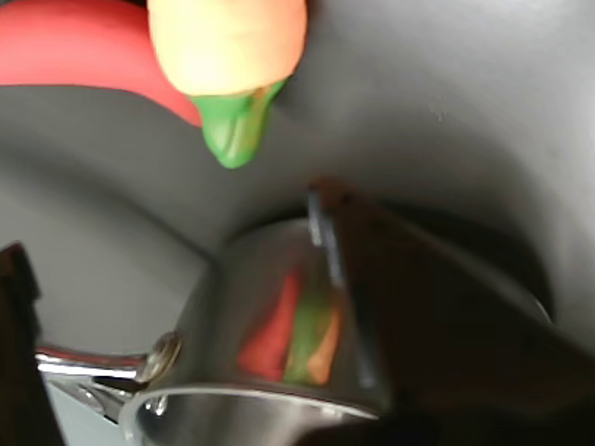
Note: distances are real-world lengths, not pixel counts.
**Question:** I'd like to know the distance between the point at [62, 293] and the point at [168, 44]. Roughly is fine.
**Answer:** 27 cm.

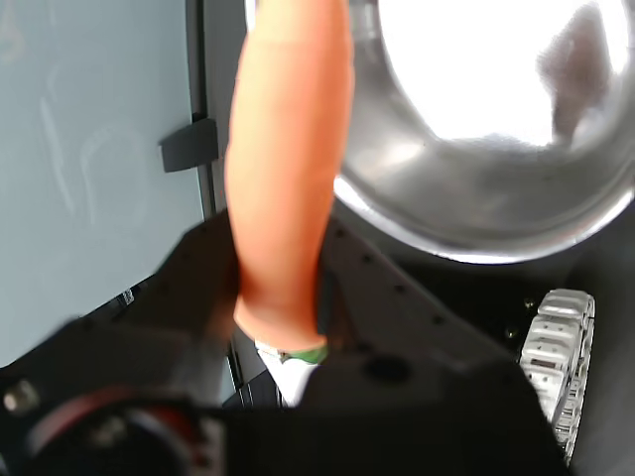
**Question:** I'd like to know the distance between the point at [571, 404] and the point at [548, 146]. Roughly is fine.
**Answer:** 22 cm.

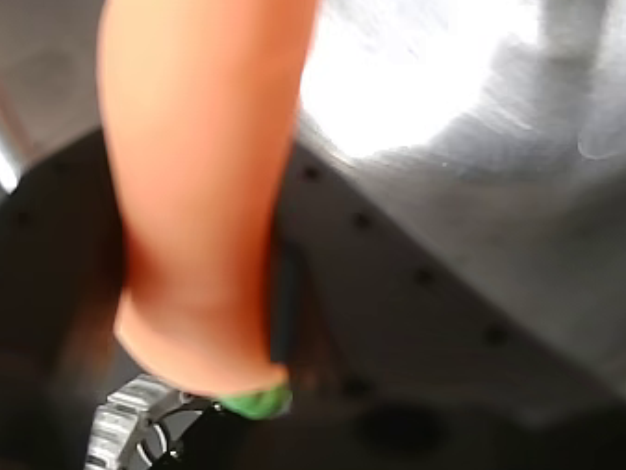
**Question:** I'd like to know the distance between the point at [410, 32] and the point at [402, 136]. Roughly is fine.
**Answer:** 3 cm.

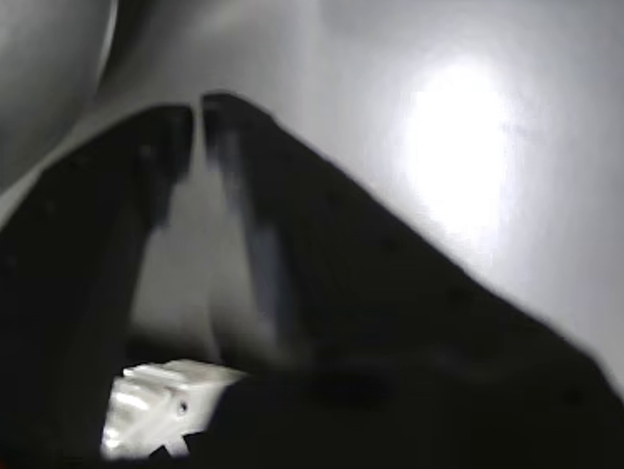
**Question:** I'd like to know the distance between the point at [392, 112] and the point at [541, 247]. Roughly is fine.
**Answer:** 4 cm.

